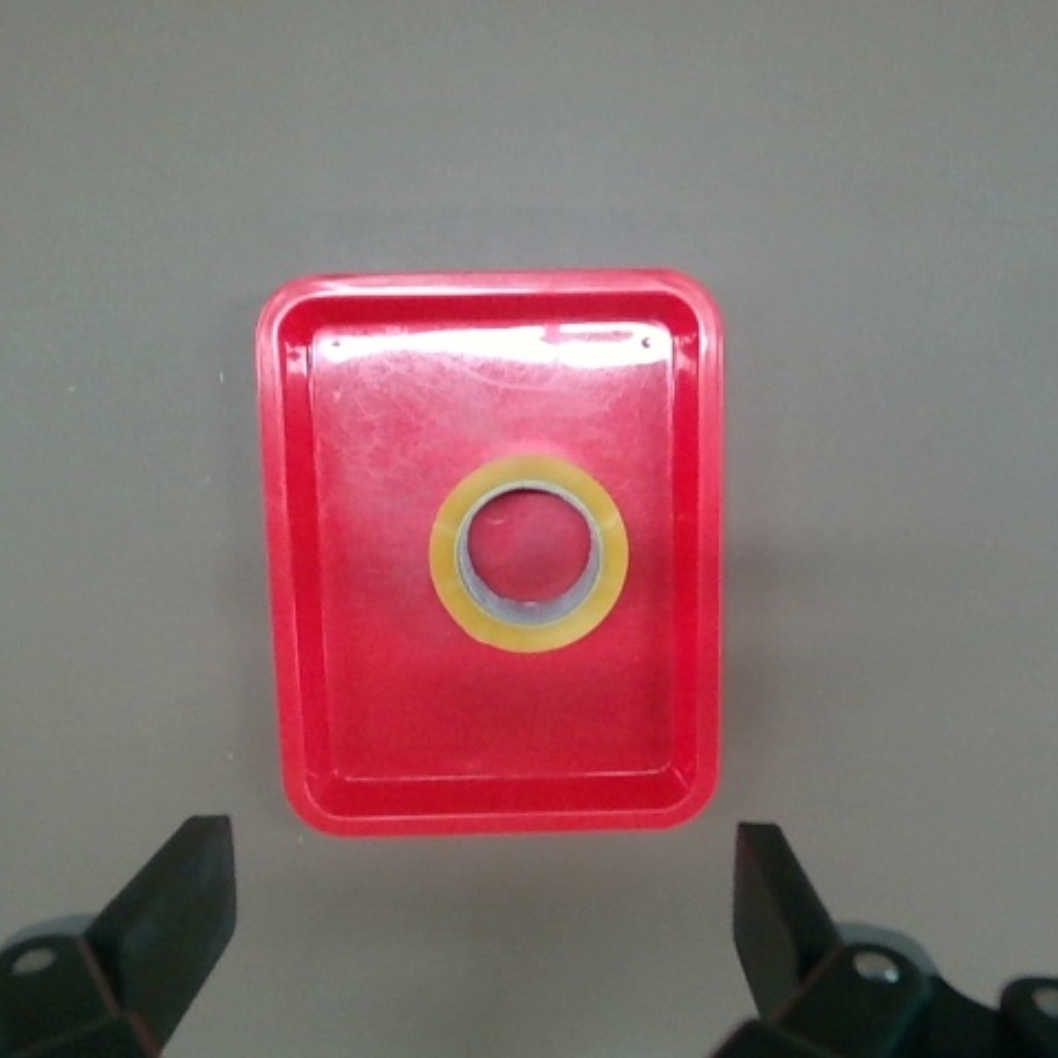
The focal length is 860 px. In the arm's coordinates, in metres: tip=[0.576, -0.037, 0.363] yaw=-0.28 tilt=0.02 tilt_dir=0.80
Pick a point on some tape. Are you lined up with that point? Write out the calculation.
Tape: pixel (505, 622)
Spot straight below the gripper: (519, 570)
Gap right in the image ≈ -0.008 m
Gap up in the image ≈ -0.023 m
Image right, in the arm's axes = (cos(yaw), sin(yaw)) = (cos(-0.28), sin(-0.28)) = (0.961, -0.276)
Image up, in the arm's axes = (-sin(yaw), cos(yaw)) = (0.276, 0.961)
Move = gap right · image right + gap up · image up = -0.008 · (0.961, -0.276) + (-0.023) · (0.276, 0.961) = (-0.014, -0.020) m
New position = tip + move = (0.576, -0.037) + (-0.014, -0.020) = (0.562, -0.057) m
Distance to move = √((-0.014)² + (-0.020)²) = 0.024 m
Lined up (within 0.02 m)? 0.024 ≥ 0.02, so no
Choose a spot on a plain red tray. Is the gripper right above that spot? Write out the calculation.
Plain red tray: pixel (402, 384)
Spot straight below the gripper: (519, 570)
Gap right in the image ≈ -0.068 m
Gap up in the image ≈ 0.115 m
Image right, in the arm's axes = (cos(yaw), sin(yaw)) = (cos(-0.28), sin(-0.28)) = (0.961, -0.276)
Image up, in the arm's axes = (-sin(yaw), cos(yaw)) = (0.276, 0.961)
Move = gap right · image right + gap up · image up = -0.068 · (0.961, -0.276) + 0.115 · (0.276, 0.961) = (-0.034, 0.129) m
New position = tip + move = (0.576, -0.037) + (-0.034, 0.129) = (0.542, 0.092) m
Distance to move = √((-0.034)² + 0.129²) = 0.133 m
Lined up (within 0.02 m)? 0.133 ≥ 0.02, so no
